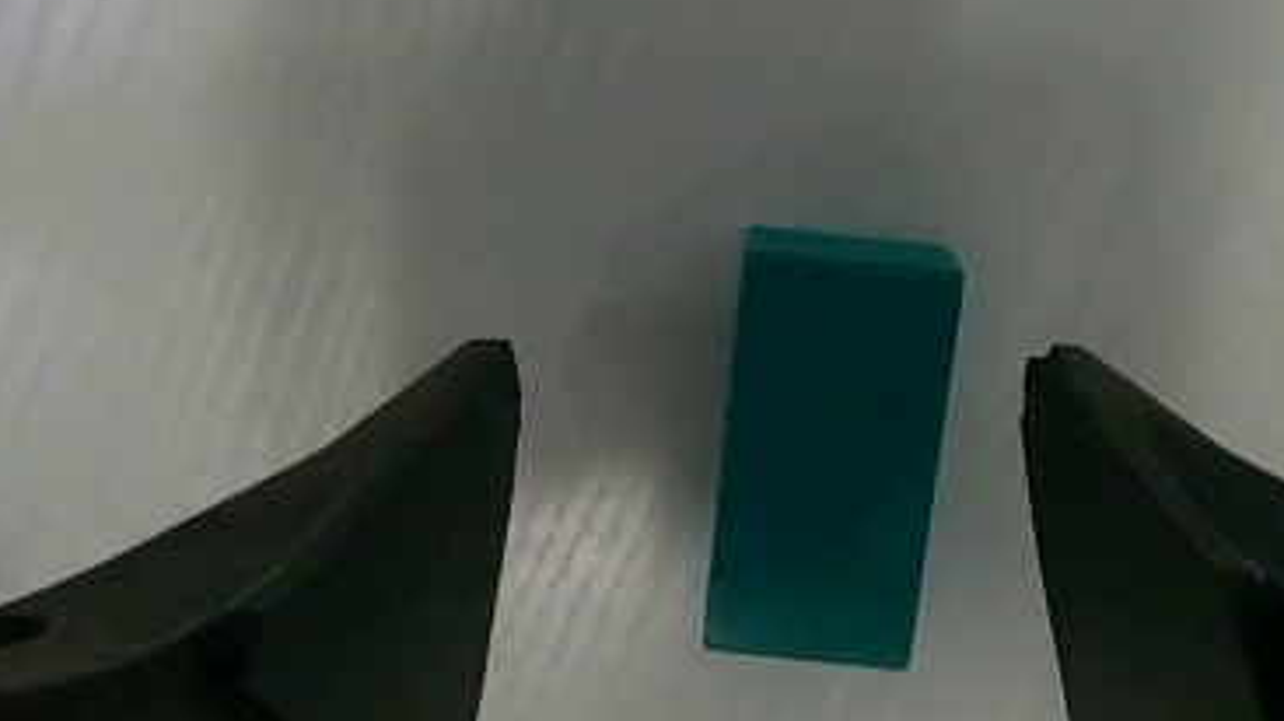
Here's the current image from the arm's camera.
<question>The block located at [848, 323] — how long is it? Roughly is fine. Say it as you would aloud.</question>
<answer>Five centimetres.</answer>
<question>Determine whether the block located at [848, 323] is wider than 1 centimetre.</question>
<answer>Yes.</answer>
